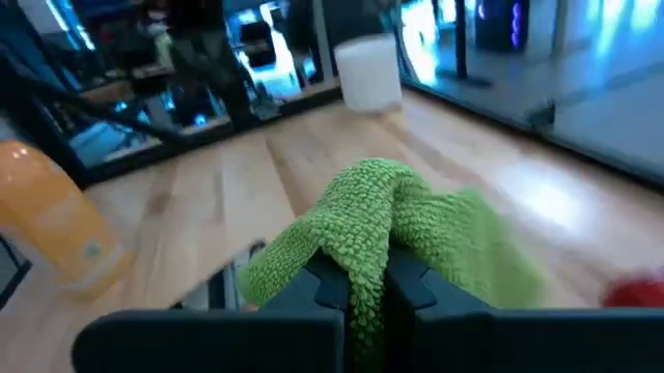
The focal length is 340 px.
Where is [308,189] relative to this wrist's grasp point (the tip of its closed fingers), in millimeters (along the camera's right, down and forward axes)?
(-42, -14, 374)

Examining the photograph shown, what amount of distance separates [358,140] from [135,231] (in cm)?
37.3

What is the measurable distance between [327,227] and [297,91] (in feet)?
2.370

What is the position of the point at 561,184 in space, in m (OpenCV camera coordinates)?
(0.256, -0.001, 0.370)

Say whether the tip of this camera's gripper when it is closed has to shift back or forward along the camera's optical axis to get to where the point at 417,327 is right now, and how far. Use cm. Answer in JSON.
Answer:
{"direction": "back", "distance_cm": 5.5}

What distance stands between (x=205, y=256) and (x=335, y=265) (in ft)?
1.240

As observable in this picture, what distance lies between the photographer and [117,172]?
2.311ft

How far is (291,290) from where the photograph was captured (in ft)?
0.213

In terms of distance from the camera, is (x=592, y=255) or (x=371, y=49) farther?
(x=371, y=49)

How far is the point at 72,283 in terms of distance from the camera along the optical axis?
0.384 m

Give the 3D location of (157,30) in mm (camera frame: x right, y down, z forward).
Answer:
(-214, -192, 412)

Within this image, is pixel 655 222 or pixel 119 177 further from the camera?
pixel 119 177

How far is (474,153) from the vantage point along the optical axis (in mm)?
457

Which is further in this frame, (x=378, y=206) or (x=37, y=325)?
(x=37, y=325)

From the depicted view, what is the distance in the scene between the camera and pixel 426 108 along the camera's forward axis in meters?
0.607

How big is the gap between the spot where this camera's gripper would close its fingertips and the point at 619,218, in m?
0.336

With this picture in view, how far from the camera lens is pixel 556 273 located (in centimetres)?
28.7

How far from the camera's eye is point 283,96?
0.747 meters

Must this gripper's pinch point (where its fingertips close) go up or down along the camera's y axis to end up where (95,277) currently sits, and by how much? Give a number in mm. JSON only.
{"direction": "down", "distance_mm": 90}

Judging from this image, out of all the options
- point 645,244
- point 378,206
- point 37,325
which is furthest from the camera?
point 37,325

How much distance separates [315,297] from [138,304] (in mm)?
392

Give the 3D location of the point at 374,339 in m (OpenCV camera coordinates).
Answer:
(0.010, 0.034, 0.075)

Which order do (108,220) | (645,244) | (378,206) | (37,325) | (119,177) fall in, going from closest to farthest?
(378,206) < (645,244) < (37,325) < (108,220) < (119,177)

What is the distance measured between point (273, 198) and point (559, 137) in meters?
0.384

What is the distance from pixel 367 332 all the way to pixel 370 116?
58.7 cm

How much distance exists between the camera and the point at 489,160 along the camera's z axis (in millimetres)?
438

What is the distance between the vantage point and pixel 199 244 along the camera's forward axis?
0.437m
